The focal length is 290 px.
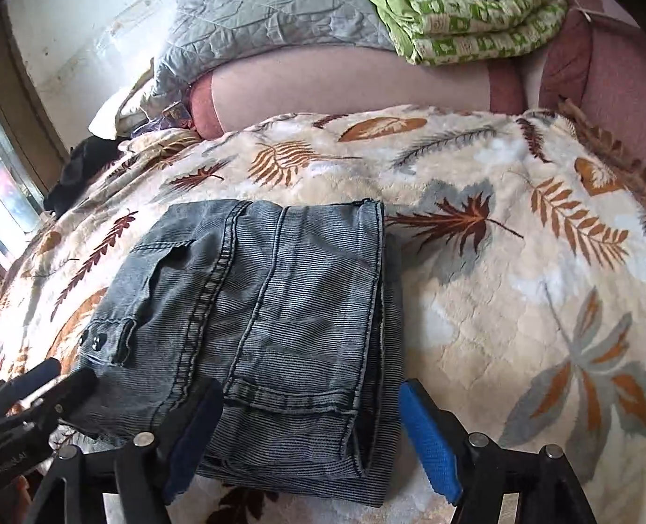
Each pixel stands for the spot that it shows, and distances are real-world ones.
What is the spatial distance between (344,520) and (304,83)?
2.253 ft

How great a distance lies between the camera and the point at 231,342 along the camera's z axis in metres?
0.149

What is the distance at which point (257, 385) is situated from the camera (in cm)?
13.1

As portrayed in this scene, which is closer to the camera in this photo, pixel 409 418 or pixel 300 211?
pixel 409 418

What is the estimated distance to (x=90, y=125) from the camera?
636mm

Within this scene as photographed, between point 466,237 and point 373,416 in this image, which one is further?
point 466,237

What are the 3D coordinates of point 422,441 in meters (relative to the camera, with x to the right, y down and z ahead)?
(0.035, 0.059, 0.078)

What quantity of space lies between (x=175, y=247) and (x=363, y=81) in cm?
53.1

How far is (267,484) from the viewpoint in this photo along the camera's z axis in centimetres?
11.4

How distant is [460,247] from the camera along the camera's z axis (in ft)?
0.720

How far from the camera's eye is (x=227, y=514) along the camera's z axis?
0.107 m

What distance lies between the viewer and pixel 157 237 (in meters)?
0.225

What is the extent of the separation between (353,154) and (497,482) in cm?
37.5

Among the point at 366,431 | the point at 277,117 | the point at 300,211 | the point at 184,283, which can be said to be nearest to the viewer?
the point at 366,431

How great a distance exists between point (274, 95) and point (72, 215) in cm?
51.8

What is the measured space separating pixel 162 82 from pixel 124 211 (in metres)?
0.399

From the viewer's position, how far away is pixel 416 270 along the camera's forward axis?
0.210 metres

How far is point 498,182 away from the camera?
10.79 inches

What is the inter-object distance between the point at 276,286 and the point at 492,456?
146 mm

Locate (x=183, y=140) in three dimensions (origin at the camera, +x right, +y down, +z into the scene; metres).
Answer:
(-0.338, -0.318, 0.617)

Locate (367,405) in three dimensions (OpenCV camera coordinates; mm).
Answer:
(22, 67, 123)

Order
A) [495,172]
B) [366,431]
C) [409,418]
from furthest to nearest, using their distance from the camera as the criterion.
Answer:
[495,172]
[366,431]
[409,418]

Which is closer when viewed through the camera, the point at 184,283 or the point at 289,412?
the point at 289,412
